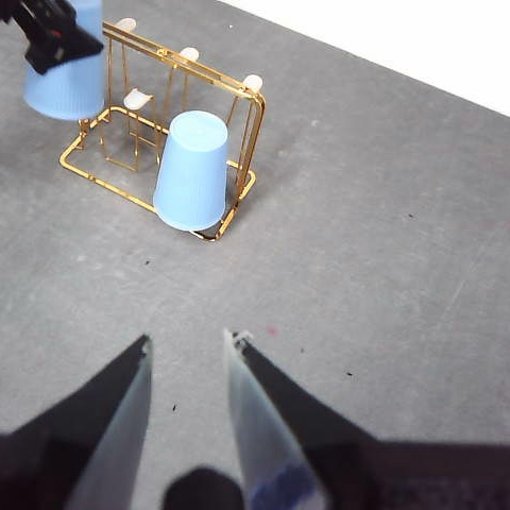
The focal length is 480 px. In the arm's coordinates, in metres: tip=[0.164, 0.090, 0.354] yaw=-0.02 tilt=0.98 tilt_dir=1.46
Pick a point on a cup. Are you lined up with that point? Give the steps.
Cup: pixel (190, 202)
Spot straight below the gripper: (141, 507)
Gap right in the picture ≈ 0.027 m
Gap up in the picture ≈ 0.267 m
Picture right, in the arm's axes = (cos(yaw), sin(yaw)) = (cos(-0.02), sin(-0.02)) = (1.000, -0.020)
Picture up, in the arm's axes = (-sin(yaw), cos(yaw)) = (0.020, 1.000)
Move = gap right × picture right + gap up × picture up = 0.027 × (1.000, -0.020) + 0.267 × (0.020, 1.000) = (0.032, 0.266) m
Goal = tip + move = (0.164, 0.090) + (0.032, 0.266) = (0.196, 0.356) m
Distance to move = √(0.032² + 0.266²) = 0.268 m
Lined up (within 0.02 m)? 0.268 ≥ 0.02, so no
